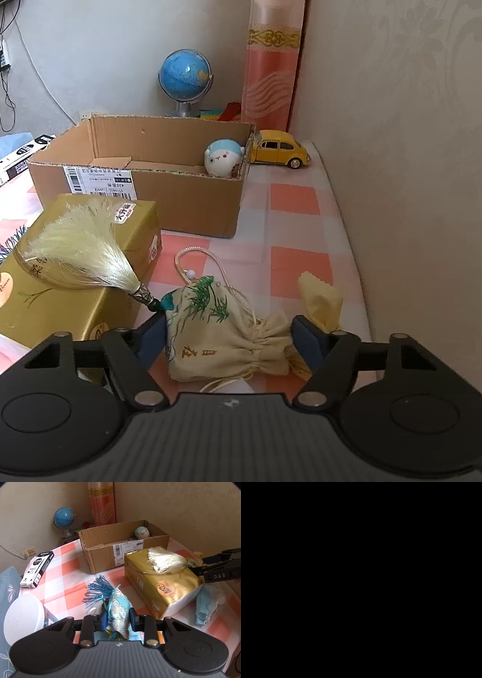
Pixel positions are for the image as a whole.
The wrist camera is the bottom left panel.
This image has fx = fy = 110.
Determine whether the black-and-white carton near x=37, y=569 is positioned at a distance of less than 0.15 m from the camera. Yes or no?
no
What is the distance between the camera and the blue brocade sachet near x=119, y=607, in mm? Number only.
130
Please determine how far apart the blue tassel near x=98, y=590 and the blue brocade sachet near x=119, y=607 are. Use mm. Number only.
110
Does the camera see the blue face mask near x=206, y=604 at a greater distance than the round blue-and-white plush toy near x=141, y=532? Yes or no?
no
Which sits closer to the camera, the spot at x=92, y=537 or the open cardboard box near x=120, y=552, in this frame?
open cardboard box near x=120, y=552
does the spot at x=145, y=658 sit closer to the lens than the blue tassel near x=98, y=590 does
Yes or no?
yes
